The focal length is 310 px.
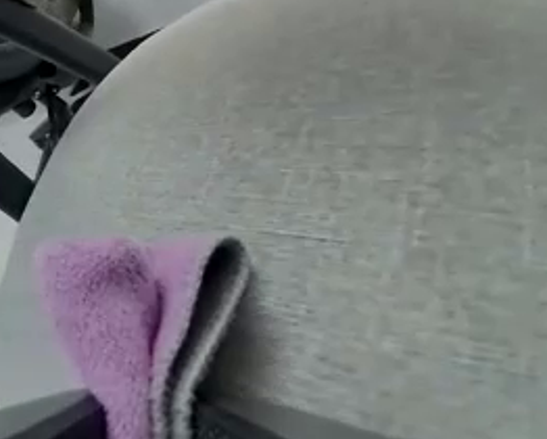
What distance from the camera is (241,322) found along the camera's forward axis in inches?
4.44

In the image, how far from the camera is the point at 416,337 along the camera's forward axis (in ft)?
0.321

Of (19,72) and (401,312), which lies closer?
(401,312)

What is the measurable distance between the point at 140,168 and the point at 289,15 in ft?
0.426

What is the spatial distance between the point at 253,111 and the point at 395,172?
0.072m

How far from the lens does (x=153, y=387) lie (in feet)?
0.276

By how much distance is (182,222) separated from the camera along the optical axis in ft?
0.457

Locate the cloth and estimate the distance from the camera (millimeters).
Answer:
[136, 381], 82 millimeters

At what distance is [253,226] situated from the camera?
129 millimetres

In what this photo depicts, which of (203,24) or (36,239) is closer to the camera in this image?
(36,239)

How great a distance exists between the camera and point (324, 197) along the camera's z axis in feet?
0.414

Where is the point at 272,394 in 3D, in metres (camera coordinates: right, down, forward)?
(0.003, 0.057, 0.099)

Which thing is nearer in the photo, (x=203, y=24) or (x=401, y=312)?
(x=401, y=312)

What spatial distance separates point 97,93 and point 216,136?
149 millimetres

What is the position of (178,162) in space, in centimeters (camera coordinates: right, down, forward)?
(-4.7, -3.0, 15.7)

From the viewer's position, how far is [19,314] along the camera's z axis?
0.149 meters

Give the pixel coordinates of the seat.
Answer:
(474, 193)

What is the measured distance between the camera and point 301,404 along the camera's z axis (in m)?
0.096

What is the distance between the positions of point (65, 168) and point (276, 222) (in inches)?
6.57
